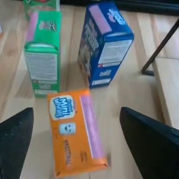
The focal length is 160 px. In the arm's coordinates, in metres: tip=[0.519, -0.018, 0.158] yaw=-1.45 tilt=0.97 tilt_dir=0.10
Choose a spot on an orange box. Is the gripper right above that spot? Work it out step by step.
Orange box: pixel (72, 130)
Where the gripper would land: (78, 131)
Offset right in the image ≈ -0.005 m
Offset up in the image ≈ 0.001 m
Image right, in the arm's axes = (cos(yaw), sin(yaw)) = (cos(-1.45), sin(-1.45)) = (0.121, -0.993)
Image up, in the arm's axes = (-sin(yaw), cos(yaw)) = (0.993, 0.121)
Move = offset right * image right + offset up * image up = -0.005 * (0.121, -0.993) + 0.001 * (0.993, 0.121) = (0.000, 0.005) m
Target = tip + move = (0.519, -0.018) + (0.000, 0.005) = (0.519, -0.013) m
Length of the move = sqrt(0.000^2 + 0.005^2) = 0.005 m
Lined up (within 0.02 m)? 0.005 < 0.02, so yes
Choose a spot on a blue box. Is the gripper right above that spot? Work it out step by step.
Blue box: pixel (105, 45)
Where the gripper would land: (78, 131)
Offset right in the image ≈ 0.038 m
Offset up in the image ≈ 0.113 m
Image right, in the arm's axes = (cos(yaw), sin(yaw)) = (cos(-1.45), sin(-1.45)) = (0.121, -0.993)
Image up, in the arm's axes = (-sin(yaw), cos(yaw)) = (0.993, 0.121)
Move = offset right * image right + offset up * image up = 0.038 * (0.121, -0.993) + 0.113 * (0.993, 0.121) = (0.117, -0.024) m
Target = tip + move = (0.519, -0.018) + (0.117, -0.024) = (0.636, -0.042) m
Length of the move = sqrt(0.117^2 + (-0.024)^2) = 0.119 m
Lined up (within 0.02 m)? 0.119 >= 0.02, so no
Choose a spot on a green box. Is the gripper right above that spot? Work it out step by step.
Green box: pixel (42, 58)
Where the gripper would land: (78, 131)
Offset right in the image ≈ -0.038 m
Offset up in the image ≈ 0.091 m
Image right, in the arm's axes = (cos(yaw), sin(yaw)) = (cos(-1.45), sin(-1.45)) = (0.121, -0.993)
Image up, in the arm's axes = (-sin(yaw), cos(yaw)) = (0.993, 0.121)
Move = offset right * image right + offset up * image up = -0.038 * (0.121, -0.993) + 0.091 * (0.993, 0.121) = (0.086, 0.049) m
Target = tip + move = (0.519, -0.018) + (0.086, 0.049) = (0.605, 0.031) m
Length of the move = sqrt(0.086^2 + 0.049^2) = 0.099 m
Lined up (within 0.02 m)? 0.099 >= 0.02, so no
